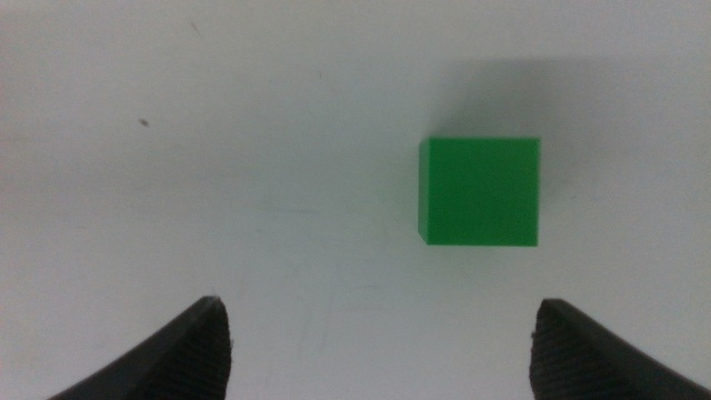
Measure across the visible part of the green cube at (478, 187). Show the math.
Physical size ≈ 4.8 cm
Opposite edges: (478, 244), (479, 137)
Size in pixels = √((479 - 478)² + (244 - 137)²) = 107 px
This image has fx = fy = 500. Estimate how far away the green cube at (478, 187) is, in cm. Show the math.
Depth = focal length × physical size / size in pixels = 500 × 4.8 / 107 = 22.4 cm
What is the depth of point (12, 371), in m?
0.287
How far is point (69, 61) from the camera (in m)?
0.275
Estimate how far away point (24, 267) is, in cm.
28.2
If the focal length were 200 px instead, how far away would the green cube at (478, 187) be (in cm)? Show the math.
Depth = focal length × physical size / size in pixels = 200 × 4.8 / 107 = 9.0 cm
